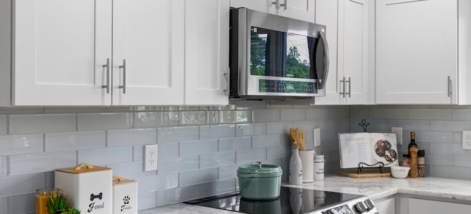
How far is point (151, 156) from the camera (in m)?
2.38
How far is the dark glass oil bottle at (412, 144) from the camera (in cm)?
350.0
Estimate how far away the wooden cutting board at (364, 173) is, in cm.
344.1
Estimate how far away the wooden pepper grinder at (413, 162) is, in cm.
343.8
